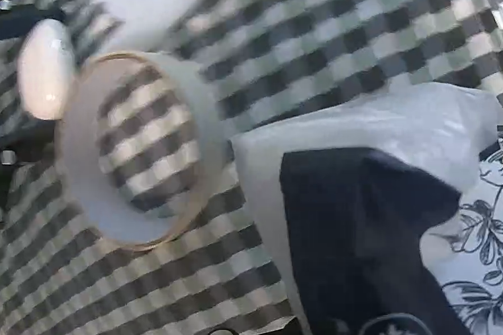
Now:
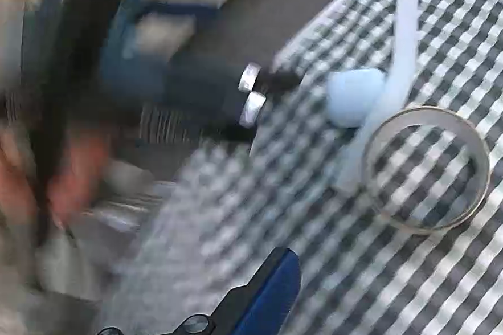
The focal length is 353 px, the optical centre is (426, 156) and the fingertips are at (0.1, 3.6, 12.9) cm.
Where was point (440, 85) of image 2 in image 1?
[247, 6]
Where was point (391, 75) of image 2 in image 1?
out of view
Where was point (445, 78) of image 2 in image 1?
out of view
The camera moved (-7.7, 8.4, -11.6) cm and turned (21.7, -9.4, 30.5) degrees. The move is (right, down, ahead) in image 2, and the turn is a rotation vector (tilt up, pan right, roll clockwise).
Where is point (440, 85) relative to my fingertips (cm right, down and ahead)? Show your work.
Match in image 1: (247, 6)
Lens distortion: noticeable, but triangulation still works here
With the camera's turn undone = (247, 6) rotated by (-21.7, 9.4, -30.5) degrees = (306, 231)
Shift in y = 231 - 85 = 146 px
Pixels from centre = 231 - 156 = 75 px
Depth = (focal length · move down - pixels from centre · move ahead) / shift = (353 · 8.4 - 75 · (-11.6)) / 146 = (2965.2 - (-870)) / 146 = 3835.2 / 146 = 26.3 cm
Right of the camera = (x - centre x) · depth / focal length = (440 - 426) · 26.3 / 353 = 1.0 cm
Down from the camera = (y - centre y) · depth / focal length = (85 - 156) · 26.3 / 353 = -5.3 cm
Offset = (right, down, depth) - fingertips = (1.0, -5.3, 26.3) - (0.1, 3.6, 12.9) = (0.9, -8.9, 13.4) cm
If I closed now, would that point be between the fingertips? no
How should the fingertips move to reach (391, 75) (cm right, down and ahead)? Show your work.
Match in image 1: out of view, so can't triangulate
Depth by eye ≈ 25.3 cm
Right of the camera ≈ -2.6 cm
Down from the camera ≈ -6.0 cm
Offset = (right, down, depth) - fingertips = (-2.6, -6.0, 25.3) - (0.1, 3.6, 12.9) = (-2.7, -9.6, 12.4) cm
If I closed now, would that point be between the fingertips? no
